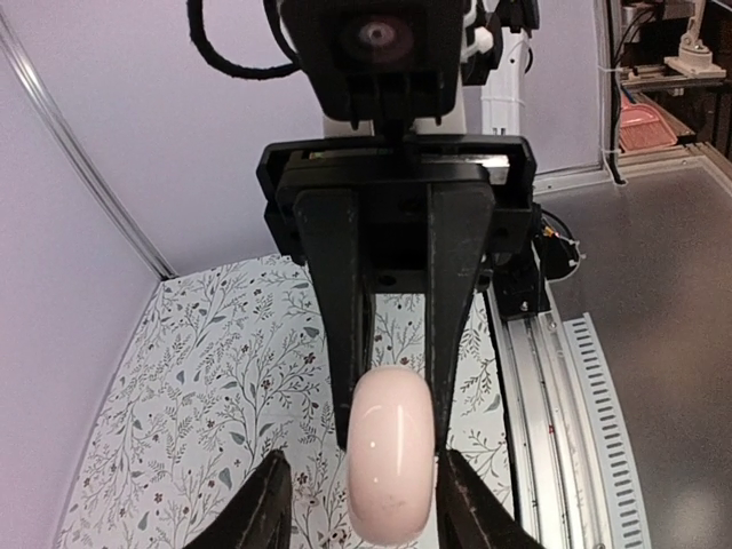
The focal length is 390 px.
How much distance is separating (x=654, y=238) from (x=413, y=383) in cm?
58.9

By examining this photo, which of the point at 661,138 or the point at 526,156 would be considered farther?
the point at 661,138

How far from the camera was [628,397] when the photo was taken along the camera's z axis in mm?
351

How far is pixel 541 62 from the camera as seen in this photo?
0.53 metres

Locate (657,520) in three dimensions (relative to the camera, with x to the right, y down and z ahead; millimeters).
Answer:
(287, 246, 249)

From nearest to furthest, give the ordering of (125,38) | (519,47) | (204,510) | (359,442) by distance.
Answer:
(359,442) < (519,47) < (204,510) < (125,38)

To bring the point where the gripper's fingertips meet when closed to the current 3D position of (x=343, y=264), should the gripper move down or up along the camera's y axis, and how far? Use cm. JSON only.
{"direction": "up", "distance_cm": 5.3}

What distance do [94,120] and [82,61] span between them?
0.13 m

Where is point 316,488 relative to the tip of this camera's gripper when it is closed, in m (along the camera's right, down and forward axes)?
(-0.055, 0.205, 0.311)

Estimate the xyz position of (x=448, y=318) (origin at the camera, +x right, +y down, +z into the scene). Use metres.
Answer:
(0.024, 0.014, 0.105)

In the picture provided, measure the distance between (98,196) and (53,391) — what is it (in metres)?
0.43

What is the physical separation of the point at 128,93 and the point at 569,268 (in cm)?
81.0

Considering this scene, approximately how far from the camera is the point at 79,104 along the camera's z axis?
601mm

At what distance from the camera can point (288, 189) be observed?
0.12 metres

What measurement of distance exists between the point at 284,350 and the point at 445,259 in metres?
0.51

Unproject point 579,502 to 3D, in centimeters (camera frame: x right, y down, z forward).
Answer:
(21.5, 23.1, 29.8)

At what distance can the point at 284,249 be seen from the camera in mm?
162

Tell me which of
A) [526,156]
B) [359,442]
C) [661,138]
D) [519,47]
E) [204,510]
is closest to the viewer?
[359,442]

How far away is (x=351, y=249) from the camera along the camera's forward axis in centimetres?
11.4

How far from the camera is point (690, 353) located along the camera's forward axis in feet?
1.14

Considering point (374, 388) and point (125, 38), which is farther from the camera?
point (125, 38)

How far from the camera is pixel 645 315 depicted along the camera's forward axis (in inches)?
16.15

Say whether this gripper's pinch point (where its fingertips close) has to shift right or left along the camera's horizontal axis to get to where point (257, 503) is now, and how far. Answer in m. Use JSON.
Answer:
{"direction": "left", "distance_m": 0.021}

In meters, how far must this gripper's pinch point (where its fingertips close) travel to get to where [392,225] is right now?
0.08

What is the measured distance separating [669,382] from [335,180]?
450mm

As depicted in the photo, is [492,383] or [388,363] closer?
[492,383]

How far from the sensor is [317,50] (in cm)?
7.2
